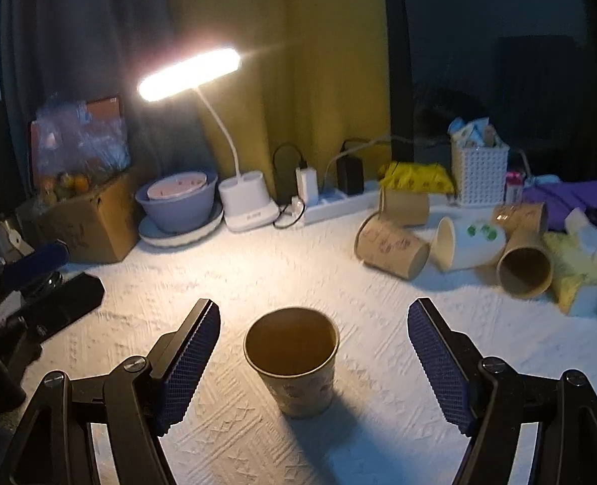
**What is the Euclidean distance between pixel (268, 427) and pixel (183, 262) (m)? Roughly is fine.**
Approx. 0.32 meters

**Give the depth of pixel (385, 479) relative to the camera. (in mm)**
Approx. 181 millimeters

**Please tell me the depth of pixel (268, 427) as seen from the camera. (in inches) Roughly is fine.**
Approx. 9 inches

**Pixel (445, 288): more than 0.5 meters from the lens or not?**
No

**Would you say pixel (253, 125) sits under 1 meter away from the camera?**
Yes

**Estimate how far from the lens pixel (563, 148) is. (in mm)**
Approx. 670 millimeters

